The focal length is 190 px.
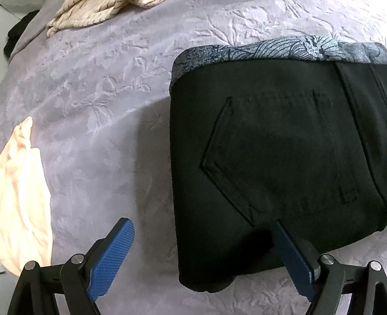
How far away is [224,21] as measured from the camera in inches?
8.39

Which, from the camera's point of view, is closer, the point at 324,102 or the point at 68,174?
the point at 324,102

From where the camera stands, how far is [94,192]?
0.711 feet

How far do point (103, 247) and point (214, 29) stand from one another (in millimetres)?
268

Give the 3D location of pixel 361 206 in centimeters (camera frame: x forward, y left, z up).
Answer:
(10.1, -13.4, -3.7)

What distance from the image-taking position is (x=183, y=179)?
131mm

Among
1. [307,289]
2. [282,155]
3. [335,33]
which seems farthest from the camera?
[335,33]

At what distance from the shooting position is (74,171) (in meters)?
0.23

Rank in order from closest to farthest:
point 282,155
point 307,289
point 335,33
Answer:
1. point 307,289
2. point 282,155
3. point 335,33

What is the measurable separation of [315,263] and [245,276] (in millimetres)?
129

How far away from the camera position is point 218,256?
113mm

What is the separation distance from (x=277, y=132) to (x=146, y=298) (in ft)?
0.77

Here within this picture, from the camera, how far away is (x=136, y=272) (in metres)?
0.19

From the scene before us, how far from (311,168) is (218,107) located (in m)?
0.08

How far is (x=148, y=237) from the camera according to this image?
7.57 inches

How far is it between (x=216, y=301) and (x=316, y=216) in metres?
0.14

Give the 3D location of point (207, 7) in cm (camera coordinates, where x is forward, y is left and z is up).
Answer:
(22.8, -1.8, 23.7)

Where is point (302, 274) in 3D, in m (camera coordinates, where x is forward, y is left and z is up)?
(0.060, -0.047, -0.051)

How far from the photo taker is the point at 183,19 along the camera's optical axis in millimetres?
232

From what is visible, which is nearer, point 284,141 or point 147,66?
point 284,141

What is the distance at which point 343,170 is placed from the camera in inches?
4.36

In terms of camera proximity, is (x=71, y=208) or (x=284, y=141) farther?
(x=71, y=208)

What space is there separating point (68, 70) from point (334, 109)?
403mm
